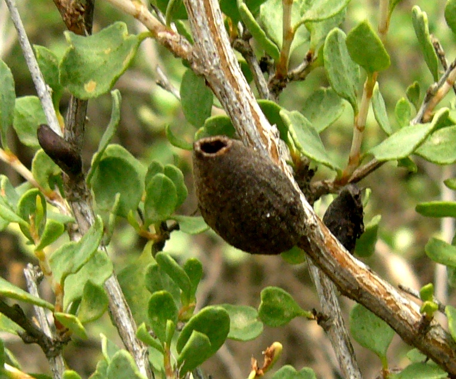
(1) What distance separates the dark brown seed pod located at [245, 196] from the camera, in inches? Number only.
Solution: 6.6
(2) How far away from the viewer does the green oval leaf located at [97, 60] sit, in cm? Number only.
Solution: 18.7
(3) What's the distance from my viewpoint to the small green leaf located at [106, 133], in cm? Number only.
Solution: 19.7
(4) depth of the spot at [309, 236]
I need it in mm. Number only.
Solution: 175
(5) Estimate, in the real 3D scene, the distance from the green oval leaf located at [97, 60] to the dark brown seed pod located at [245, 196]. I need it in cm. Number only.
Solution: 4.2
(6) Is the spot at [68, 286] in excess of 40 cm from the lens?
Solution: No
